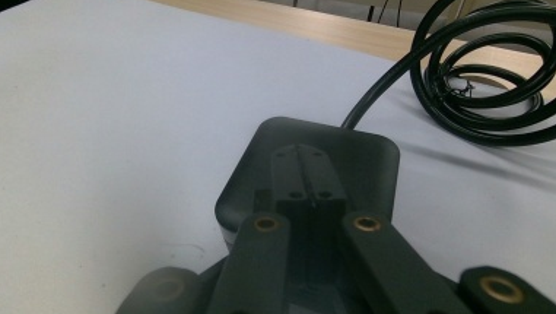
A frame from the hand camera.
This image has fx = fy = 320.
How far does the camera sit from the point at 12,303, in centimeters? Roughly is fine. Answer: 15 cm.
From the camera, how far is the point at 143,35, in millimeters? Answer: 320 mm.
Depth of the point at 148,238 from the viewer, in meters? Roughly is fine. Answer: 0.17 m.
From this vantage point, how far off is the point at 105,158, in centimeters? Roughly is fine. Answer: 21 cm.
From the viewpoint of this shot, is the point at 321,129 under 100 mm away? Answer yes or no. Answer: No.
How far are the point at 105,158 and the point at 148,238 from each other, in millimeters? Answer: 75 mm.
